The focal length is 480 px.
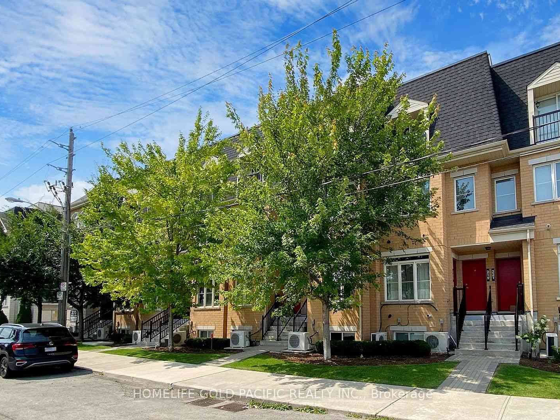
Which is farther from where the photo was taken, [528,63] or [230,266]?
[528,63]

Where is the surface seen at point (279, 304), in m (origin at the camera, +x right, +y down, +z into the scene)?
(-0.03, 4.21, 21.34)

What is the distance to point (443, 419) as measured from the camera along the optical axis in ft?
27.3

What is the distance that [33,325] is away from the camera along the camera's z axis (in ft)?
48.1

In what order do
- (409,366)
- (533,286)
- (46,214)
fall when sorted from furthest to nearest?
(46,214), (533,286), (409,366)

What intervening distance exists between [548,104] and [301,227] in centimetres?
1087

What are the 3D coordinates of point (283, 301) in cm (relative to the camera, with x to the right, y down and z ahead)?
(13, 307, 1602)

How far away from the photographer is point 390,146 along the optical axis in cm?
1431

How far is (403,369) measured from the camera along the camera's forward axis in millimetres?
12907

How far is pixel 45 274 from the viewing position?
2507 cm

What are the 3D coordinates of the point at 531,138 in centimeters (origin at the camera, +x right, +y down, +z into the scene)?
(881, -249, 1675)

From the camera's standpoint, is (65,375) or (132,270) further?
(132,270)

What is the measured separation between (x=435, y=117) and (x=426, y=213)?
5.16 metres

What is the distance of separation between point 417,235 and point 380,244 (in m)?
1.93

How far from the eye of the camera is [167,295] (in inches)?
680

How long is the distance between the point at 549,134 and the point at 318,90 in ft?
27.5

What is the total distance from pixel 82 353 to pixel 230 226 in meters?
10.5

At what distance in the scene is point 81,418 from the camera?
9050 mm

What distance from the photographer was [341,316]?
18.6m

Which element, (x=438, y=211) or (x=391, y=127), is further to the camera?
(x=438, y=211)

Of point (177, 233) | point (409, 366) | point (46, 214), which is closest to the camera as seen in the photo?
point (409, 366)

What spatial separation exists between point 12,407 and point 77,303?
21.1 metres

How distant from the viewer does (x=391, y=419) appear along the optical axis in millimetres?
8580
